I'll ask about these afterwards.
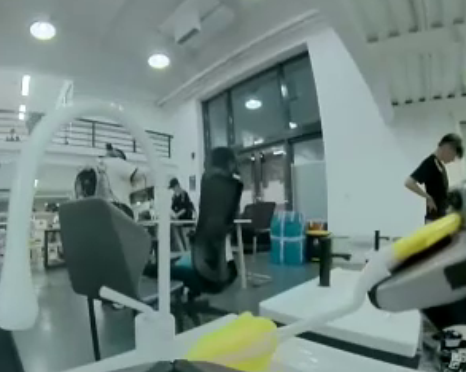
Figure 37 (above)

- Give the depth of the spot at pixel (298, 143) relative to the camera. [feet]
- About 18.8 ft.
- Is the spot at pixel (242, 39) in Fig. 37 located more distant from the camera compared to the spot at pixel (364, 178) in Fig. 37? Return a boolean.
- true
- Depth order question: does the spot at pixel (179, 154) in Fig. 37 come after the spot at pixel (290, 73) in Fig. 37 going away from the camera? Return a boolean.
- true
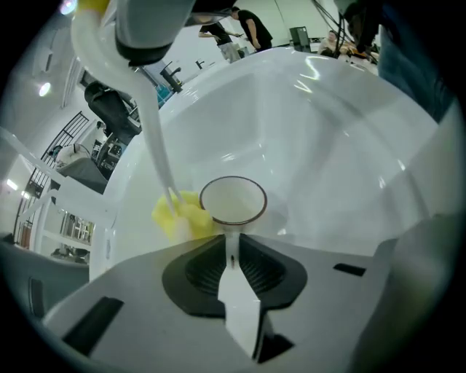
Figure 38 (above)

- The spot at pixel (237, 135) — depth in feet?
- That's 0.8 ft.
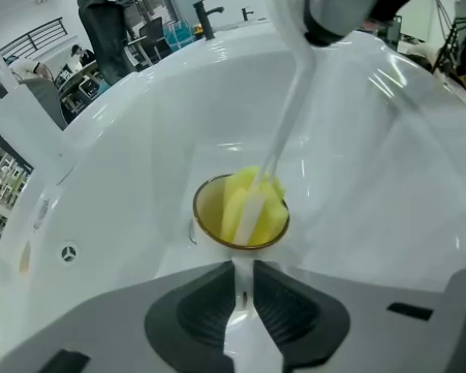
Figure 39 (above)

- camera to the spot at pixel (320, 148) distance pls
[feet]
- Roughly 0.7 ft from the viewpoint.
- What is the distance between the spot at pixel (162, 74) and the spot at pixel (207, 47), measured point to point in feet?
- The distance is about 0.3 ft.
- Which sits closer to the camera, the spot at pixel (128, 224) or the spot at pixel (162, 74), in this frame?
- Closer: the spot at pixel (128, 224)
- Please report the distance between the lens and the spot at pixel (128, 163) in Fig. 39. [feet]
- The spot at pixel (128, 163) in Fig. 39 sits about 0.6 ft away.
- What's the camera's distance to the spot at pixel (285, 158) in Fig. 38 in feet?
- Roughly 0.6 ft.
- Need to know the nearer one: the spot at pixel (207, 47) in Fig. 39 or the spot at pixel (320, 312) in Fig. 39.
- The spot at pixel (320, 312) in Fig. 39 is closest.
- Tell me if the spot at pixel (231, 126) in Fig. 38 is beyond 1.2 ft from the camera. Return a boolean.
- false
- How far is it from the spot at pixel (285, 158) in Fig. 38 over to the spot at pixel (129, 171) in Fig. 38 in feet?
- Straight line: 1.1 ft.
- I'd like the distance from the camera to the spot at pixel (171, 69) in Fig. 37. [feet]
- About 20.5 ft.
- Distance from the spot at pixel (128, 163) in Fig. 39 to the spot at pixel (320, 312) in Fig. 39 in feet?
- Just about 0.8 ft.
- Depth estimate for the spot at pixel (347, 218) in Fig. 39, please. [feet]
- The spot at pixel (347, 218) in Fig. 39 sits about 0.5 ft away.
